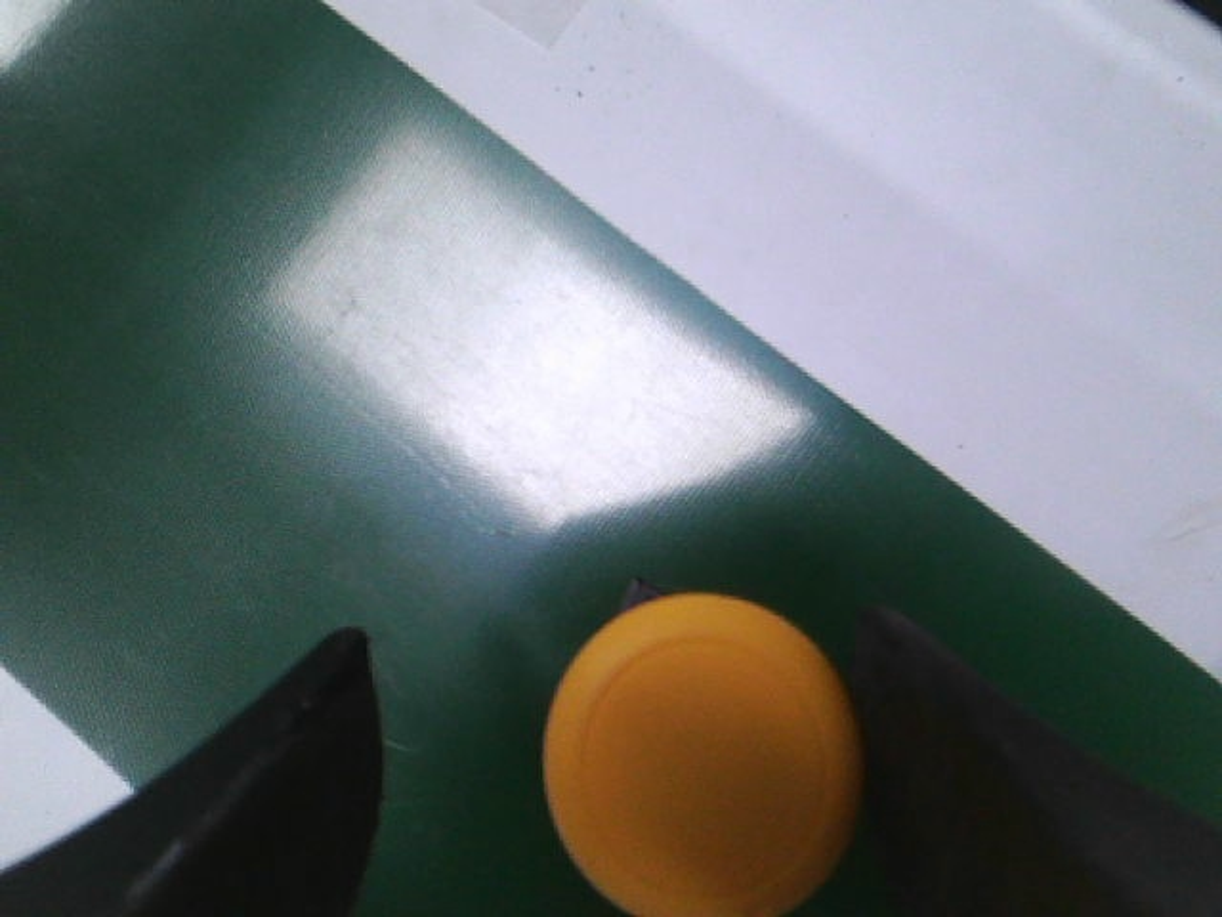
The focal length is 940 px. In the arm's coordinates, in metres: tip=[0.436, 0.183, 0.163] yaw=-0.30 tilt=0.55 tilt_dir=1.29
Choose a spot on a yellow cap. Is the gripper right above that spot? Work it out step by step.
Yellow cap: at (703, 751)
Going straight down, the gripper lands at: (629, 694)
Gap right in the picture ≈ 0.008 m
Gap up in the picture ≈ -0.006 m
Picture right, in the arm's axes = (cos(yaw), sin(yaw)) = (cos(-0.30), sin(-0.30)) = (0.955, -0.296)
Picture up, in the arm's axes = (-sin(yaw), cos(yaw)) = (0.296, 0.955)
Move = gap right × picture right + gap up × picture up = 0.008 × (0.955, -0.296) + (-0.006) × (0.296, 0.955) = (0.006, -0.008) m
New position = tip + move = (0.436, 0.183) + (0.006, -0.008) = (0.442, 0.175) m
Distance to move = √(0.006² + (-0.008)²) = 0.010 m
Lined up (within 0.02 m)? 0.010 < 0.02, so yes
